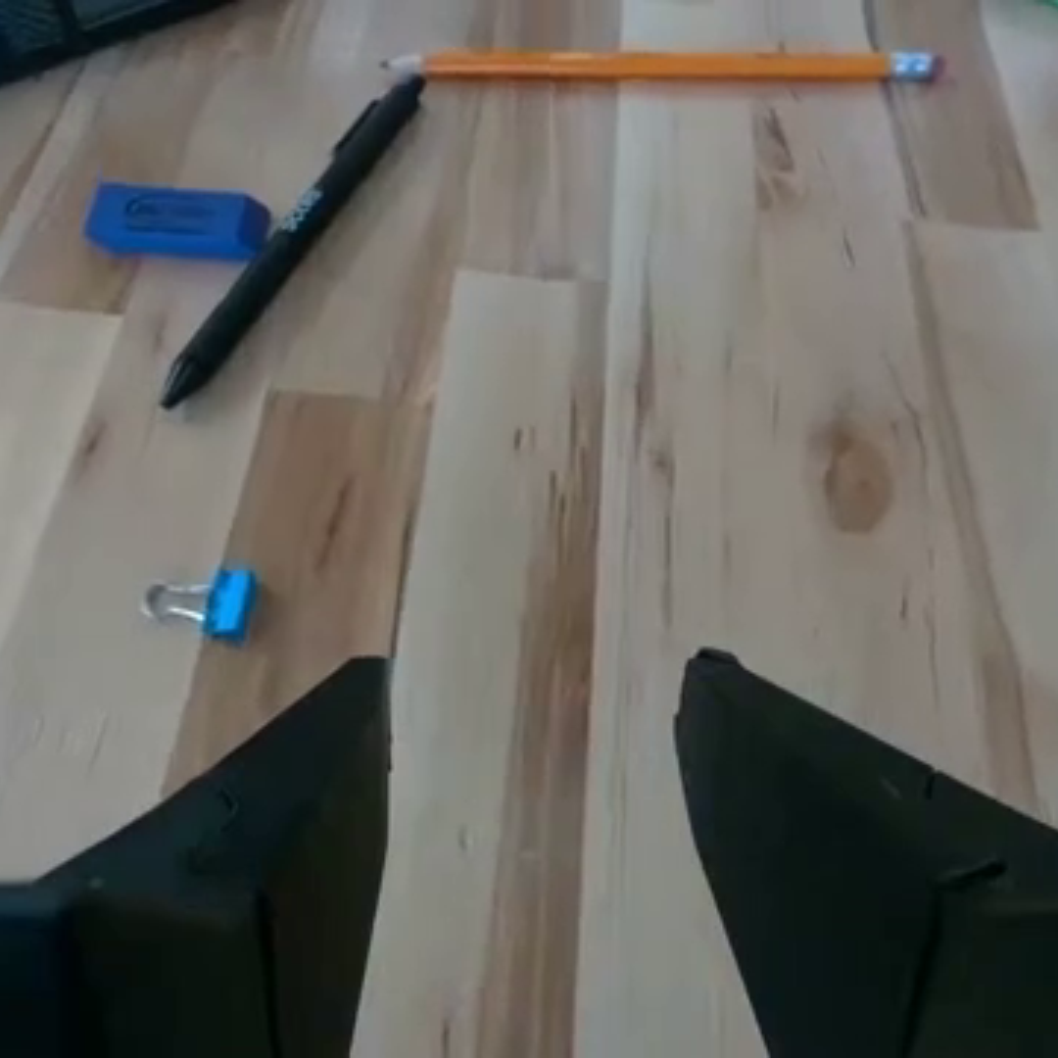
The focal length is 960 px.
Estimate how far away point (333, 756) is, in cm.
7.8
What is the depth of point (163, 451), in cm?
23.4
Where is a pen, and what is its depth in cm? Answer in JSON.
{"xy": [386, 116], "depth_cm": 28.9}
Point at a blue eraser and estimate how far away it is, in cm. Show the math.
Position in the image: (171, 221)
Endpoints: (86, 216), (265, 229)
Size in pixels = sqrt((265 - 86)^2 + (229 - 216)^2) = 179 px
Physical size ≈ 5.0 cm
Distance = focal length * physical size / size in pixels = 960 * 5.0 / 179 = 26.8 cm
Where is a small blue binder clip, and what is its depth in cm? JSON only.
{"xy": [216, 606], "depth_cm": 21.1}
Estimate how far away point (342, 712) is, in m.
0.09
